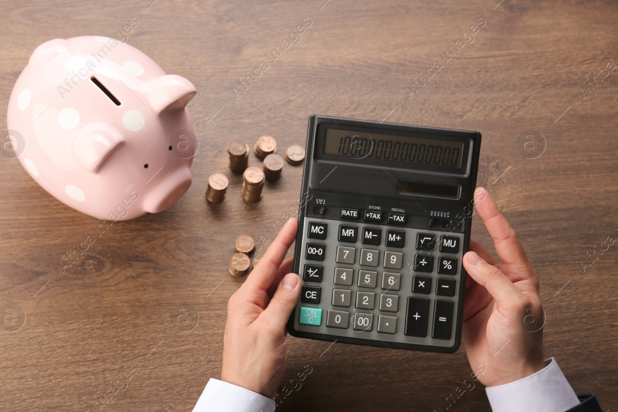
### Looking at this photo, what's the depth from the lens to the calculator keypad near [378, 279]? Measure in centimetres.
65.3 centimetres

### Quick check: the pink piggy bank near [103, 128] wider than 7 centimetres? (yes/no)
yes

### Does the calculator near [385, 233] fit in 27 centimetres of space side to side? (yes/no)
yes

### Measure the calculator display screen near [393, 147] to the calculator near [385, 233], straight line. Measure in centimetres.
7.9 centimetres

